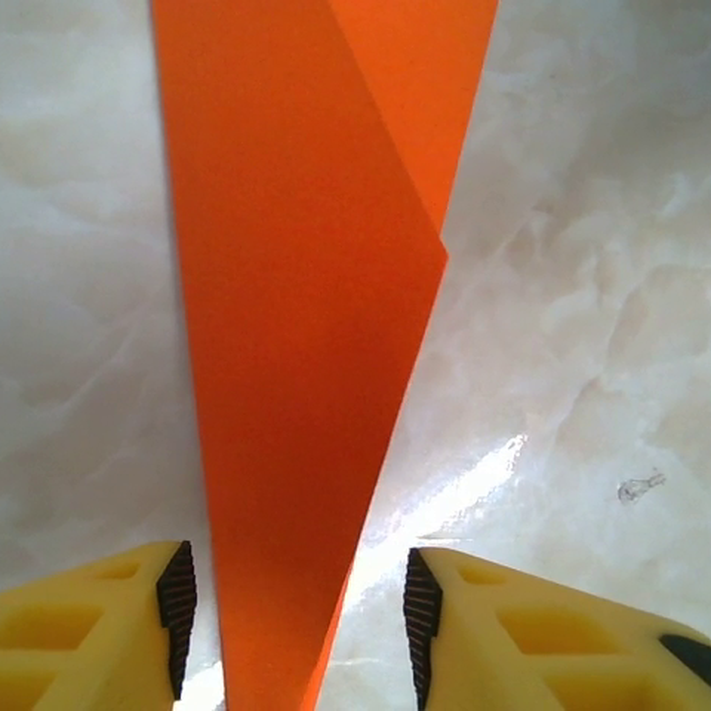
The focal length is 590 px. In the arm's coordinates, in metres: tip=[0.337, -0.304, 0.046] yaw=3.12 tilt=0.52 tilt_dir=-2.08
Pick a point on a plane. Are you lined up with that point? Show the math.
Plane: pixel (299, 341)
Going straight down, the gripper lands at: (264, 522)
Error right in the picture ≈ 0.007 m
Error up in the picture ≈ 0.038 m
Picture right, in the arm's axes = (cos(yaw), sin(yaw)) = (cos(3.12), sin(3.12)) = (-1.000, 0.022)
Picture up, in the arm's axes = (-sin(yaw), cos(yaw)) = (-0.022, -1.000)
Move = error right * picture right + error up * picture up = 0.007 * (-1.000, 0.022) + 0.038 * (-0.022, -1.000) = (-0.008, -0.038) m
Goal = tip + move = (0.337, -0.304) + (-0.008, -0.038) = (0.329, -0.342) m
Distance to move = sqrt((-0.008)^2 + (-0.038)^2) = 0.039 m
Lined up (within 0.02 m)? 0.039 >= 0.02, so no
